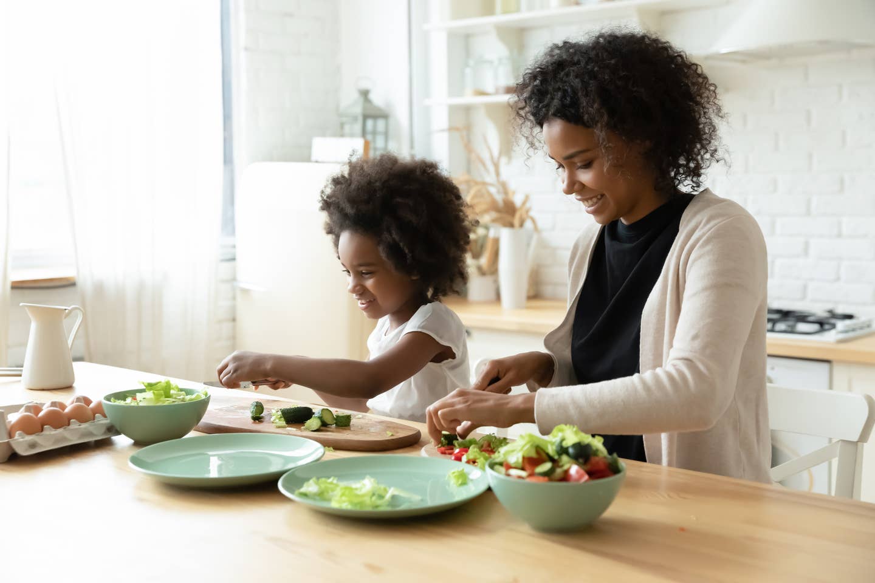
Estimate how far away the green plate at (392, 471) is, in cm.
119.4
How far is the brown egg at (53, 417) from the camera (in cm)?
143.2
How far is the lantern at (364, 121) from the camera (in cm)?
391.0
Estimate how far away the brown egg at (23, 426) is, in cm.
139.5
